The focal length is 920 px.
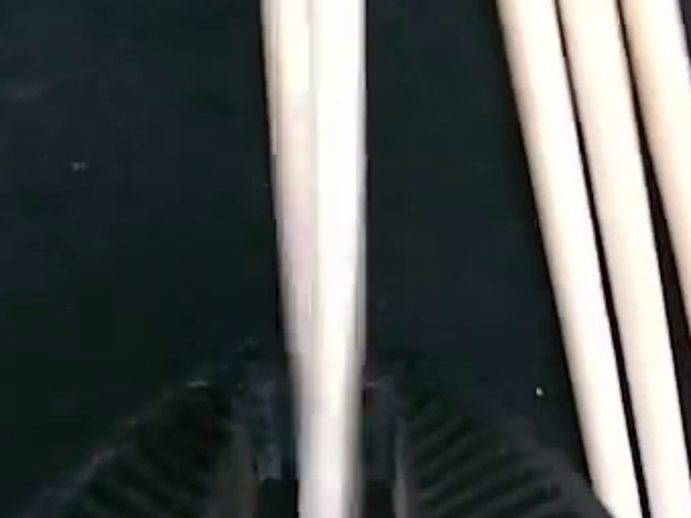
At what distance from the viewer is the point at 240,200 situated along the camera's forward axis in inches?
4.71

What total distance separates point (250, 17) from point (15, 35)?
28mm

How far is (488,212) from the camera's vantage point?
4.81 inches

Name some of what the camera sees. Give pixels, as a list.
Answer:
- outermost sticks [309,70]

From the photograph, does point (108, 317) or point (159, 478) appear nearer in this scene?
point (159, 478)

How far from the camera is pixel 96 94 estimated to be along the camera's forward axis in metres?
0.115

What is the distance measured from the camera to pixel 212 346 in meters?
0.126

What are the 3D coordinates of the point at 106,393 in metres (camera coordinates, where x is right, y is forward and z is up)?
(-0.033, 0.130, -0.019)

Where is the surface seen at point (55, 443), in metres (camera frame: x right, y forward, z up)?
(-0.041, 0.133, -0.026)

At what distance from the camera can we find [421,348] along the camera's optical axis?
12.8cm

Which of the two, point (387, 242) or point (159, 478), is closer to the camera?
point (159, 478)

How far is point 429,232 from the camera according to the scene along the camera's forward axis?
0.123 m

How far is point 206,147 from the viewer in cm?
11.7

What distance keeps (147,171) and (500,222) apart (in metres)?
0.047

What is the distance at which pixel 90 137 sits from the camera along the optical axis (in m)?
0.116

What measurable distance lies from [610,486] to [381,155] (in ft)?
0.196

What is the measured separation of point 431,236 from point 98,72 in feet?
0.156
